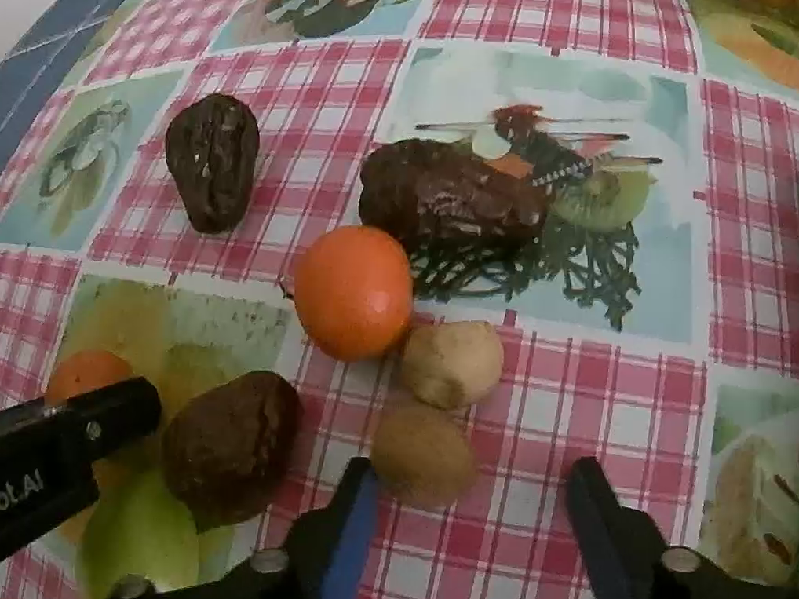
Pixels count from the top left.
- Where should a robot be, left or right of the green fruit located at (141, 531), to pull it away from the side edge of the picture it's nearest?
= right
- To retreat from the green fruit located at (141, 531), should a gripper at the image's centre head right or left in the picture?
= right
